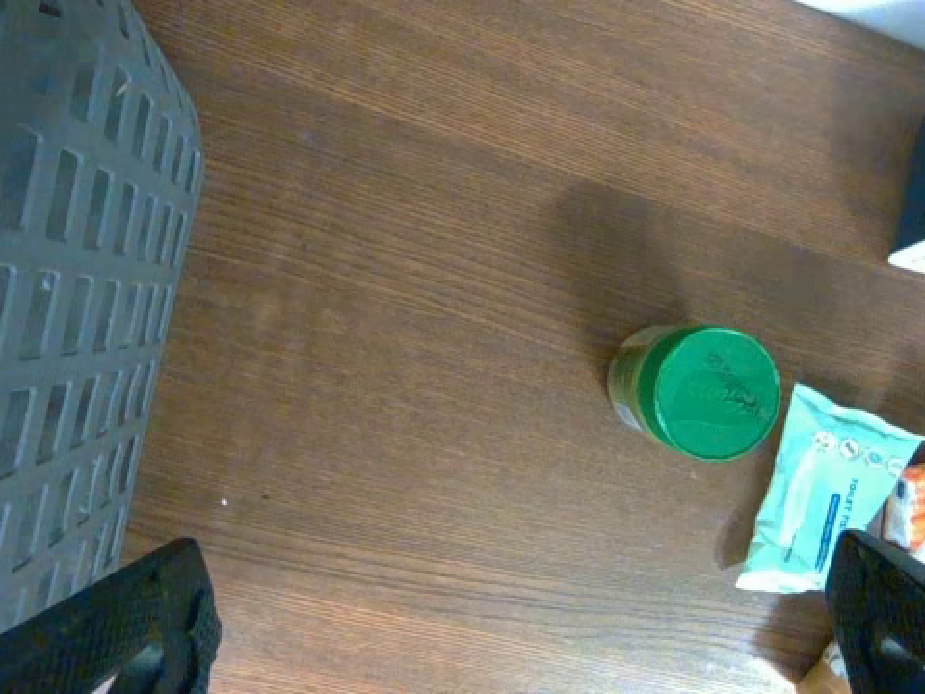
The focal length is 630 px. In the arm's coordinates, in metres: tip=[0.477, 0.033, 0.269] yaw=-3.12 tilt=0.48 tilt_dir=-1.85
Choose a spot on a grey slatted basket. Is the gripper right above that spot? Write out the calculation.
Grey slatted basket: pixel (56, 166)
Where the gripper would land: (451, 405)
Error right in the image ≈ -0.123 m
Error up in the image ≈ 0.086 m
Image right, in the arm's axes = (cos(yaw), sin(yaw)) = (cos(-3.12), sin(-3.12)) = (-1.000, -0.022)
Image up, in the arm's axes = (-sin(yaw), cos(yaw)) = (0.022, -1.000)
Move = error right × image right + error up × image up = -0.123 × (-1.000, -0.022) + 0.086 × (0.022, -1.000) = (0.125, -0.083) m
Target = tip + move = (0.477, 0.033) + (0.125, -0.083) = (0.602, -0.050) m
Distance to move = √(0.125² + (-0.083)²) = 0.150 m
Lined up (within 0.02 m)? 0.150 ≥ 0.02, so no
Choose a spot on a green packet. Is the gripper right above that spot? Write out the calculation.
Green packet: pixel (845, 452)
Where the gripper would land: (451, 405)
Error right in the image ≈ 0.234 m
Error up in the image ≈ -0.027 m
Image right, in the arm's axes = (cos(yaw), sin(yaw)) = (cos(-3.12), sin(-3.12)) = (-1.000, -0.022)
Image up, in the arm's axes = (-sin(yaw), cos(yaw)) = (0.022, -1.000)
Move = error right × image right + error up × image up = 0.234 × (-1.000, -0.022) + (-0.027) × (0.022, -1.000) = (-0.235, 0.022) m
Target = tip + move = (0.477, 0.033) + (-0.235, 0.022) = (0.242, 0.055) m
Distance to move = √((-0.235)² + 0.022²) = 0.236 m
Lined up (within 0.02 m)? 0.236 ≥ 0.02, so no
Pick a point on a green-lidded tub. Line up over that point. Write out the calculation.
Green-lidded tub: pixel (690, 373)
Where the gripper would land: (451, 405)
Error right in the image ≈ 0.110 m
Error up in the image ≈ 0.023 m
Image right, in the arm's axes = (cos(yaw), sin(yaw)) = (cos(-3.12), sin(-3.12)) = (-1.000, -0.022)
Image up, in the arm's axes = (-sin(yaw), cos(yaw)) = (0.022, -1.000)
Move = error right × image right + error up × image up = 0.110 × (-1.000, -0.022) + 0.023 × (0.022, -1.000) = (-0.109, -0.025) m
Target = tip + move = (0.477, 0.033) + (-0.109, -0.025) = (0.368, 0.008) m
Distance to move = √((-0.109)² + (-0.025)²) = 0.112 m
Lined up to begin with (within 0.02 m)? 0.112 ≥ 0.02, so no
